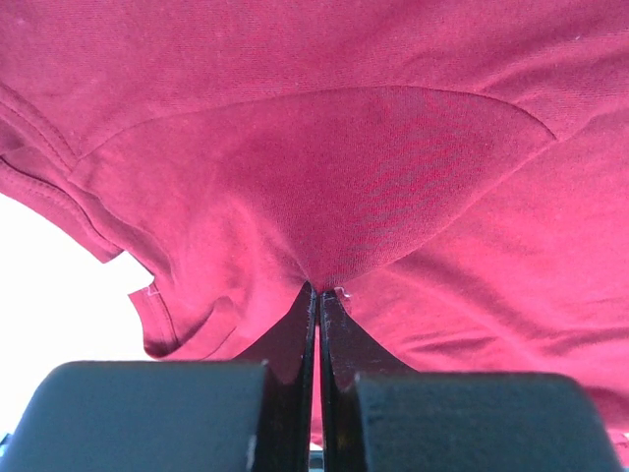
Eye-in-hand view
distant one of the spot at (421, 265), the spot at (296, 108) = spot at (421, 265)
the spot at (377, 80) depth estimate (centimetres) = 15.7
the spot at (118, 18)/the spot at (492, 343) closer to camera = spot at (118, 18)
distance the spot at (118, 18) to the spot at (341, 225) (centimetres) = 12.3
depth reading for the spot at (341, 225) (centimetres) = 17.5
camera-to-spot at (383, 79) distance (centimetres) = 15.7
